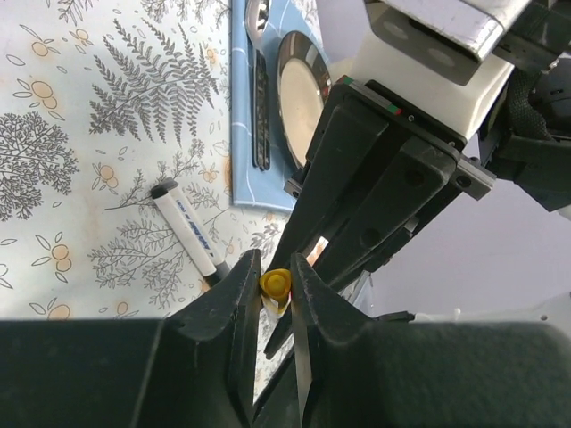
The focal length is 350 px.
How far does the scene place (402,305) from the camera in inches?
31.26

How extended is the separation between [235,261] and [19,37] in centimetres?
24.3

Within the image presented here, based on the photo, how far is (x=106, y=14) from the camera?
244mm

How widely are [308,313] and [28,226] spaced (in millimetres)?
182

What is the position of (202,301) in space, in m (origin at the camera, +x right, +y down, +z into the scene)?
(-0.020, 0.022, 0.090)

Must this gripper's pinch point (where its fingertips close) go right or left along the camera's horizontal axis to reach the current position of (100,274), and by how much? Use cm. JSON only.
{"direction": "left", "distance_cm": 11.5}

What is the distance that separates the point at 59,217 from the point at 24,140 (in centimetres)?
4.6

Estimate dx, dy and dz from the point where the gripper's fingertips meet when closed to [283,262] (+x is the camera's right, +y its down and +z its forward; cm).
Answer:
(0.4, 0.4, 1.9)

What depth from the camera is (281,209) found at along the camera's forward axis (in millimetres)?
423

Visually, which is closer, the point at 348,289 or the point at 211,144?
the point at 211,144

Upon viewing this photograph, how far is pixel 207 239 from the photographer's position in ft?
1.005

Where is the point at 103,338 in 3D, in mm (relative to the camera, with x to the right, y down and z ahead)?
(-17, 12, 33)

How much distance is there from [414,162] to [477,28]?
0.050m

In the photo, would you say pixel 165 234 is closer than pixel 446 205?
No

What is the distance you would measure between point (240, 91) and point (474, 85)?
0.285 metres

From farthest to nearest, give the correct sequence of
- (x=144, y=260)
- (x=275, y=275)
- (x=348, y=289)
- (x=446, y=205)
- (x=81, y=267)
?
(x=348, y=289), (x=144, y=260), (x=81, y=267), (x=446, y=205), (x=275, y=275)

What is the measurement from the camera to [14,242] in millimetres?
185

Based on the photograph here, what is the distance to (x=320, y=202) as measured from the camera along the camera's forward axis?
0.522 feet

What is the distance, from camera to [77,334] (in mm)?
33

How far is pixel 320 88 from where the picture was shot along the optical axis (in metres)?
0.556

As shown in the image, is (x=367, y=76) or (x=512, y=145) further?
(x=512, y=145)

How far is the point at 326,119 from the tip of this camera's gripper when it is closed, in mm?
66

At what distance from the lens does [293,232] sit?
0.166 meters

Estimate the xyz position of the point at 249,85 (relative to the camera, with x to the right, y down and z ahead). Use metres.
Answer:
(-0.033, -0.150, 0.397)

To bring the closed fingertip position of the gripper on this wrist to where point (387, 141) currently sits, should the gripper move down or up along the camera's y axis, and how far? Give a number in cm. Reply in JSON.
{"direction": "up", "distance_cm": 4.9}

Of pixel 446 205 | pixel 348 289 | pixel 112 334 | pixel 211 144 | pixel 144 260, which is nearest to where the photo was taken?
pixel 112 334

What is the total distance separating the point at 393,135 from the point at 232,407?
0.382 ft
